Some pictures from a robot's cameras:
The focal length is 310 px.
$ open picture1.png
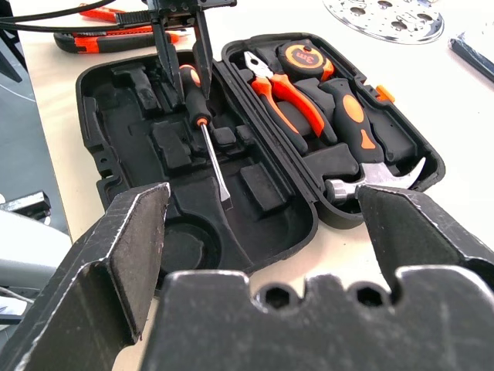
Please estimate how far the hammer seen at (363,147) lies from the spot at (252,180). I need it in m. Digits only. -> 0.109
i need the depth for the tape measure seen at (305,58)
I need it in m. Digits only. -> 0.350
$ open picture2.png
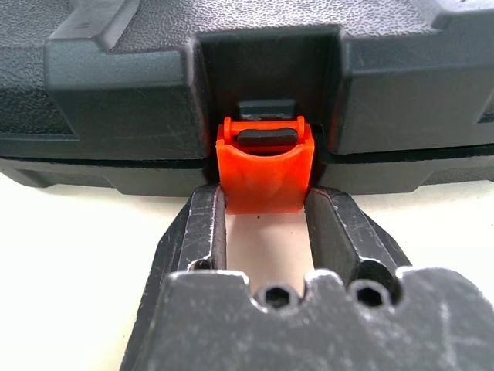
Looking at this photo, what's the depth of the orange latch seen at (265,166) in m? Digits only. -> 0.083
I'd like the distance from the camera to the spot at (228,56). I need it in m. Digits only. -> 0.070
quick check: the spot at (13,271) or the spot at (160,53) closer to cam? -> spot at (160,53)
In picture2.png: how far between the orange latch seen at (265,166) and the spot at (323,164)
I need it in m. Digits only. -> 0.017
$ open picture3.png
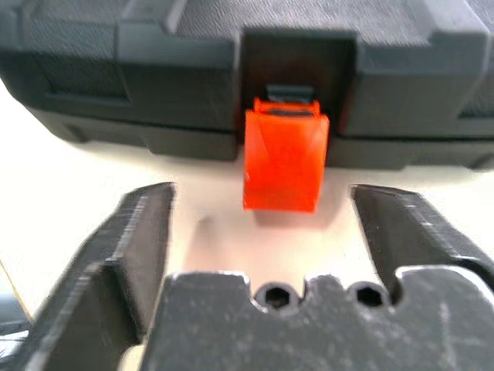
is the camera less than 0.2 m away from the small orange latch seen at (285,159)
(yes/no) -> yes
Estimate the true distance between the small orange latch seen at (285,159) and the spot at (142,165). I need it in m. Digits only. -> 0.070
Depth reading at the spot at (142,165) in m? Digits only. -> 0.135
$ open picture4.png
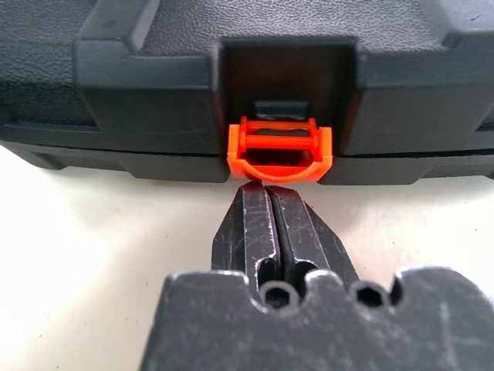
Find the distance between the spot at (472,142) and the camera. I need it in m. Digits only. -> 0.084
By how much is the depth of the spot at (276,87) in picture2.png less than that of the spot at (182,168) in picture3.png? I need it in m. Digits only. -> 0.057
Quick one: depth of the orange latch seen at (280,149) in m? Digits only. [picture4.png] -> 0.085
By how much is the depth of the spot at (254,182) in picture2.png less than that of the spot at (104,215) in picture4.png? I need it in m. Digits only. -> 0.034
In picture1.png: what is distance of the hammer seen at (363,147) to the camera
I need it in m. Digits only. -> 0.280
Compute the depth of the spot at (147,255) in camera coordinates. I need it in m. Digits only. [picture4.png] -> 0.113
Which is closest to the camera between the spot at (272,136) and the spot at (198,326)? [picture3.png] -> spot at (198,326)
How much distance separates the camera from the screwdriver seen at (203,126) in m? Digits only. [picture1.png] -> 0.268
